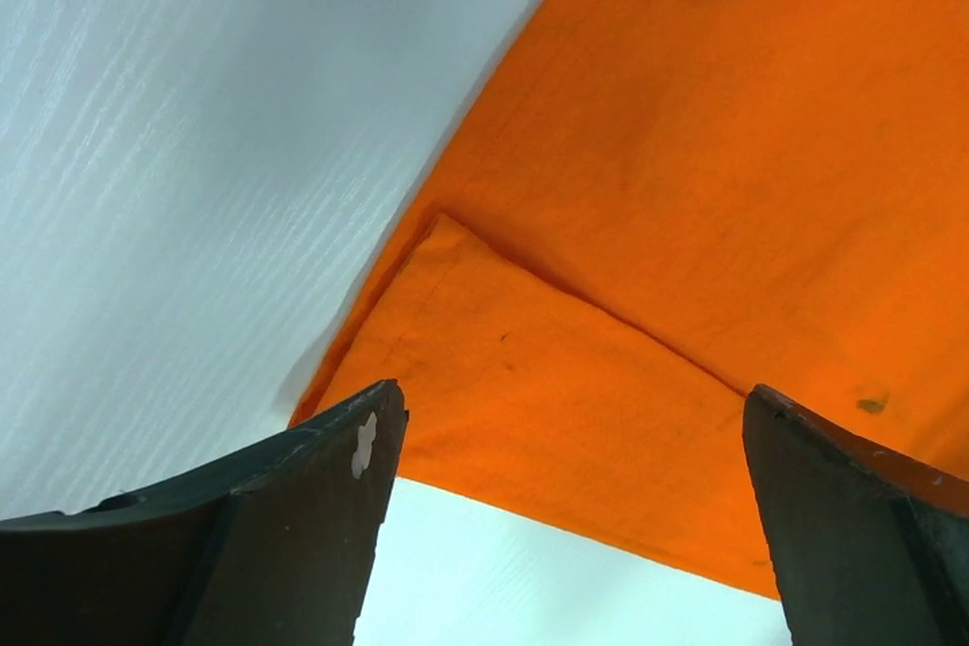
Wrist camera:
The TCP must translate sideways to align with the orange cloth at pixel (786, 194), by 3.7 in right.
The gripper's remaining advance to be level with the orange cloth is 4.8 in.
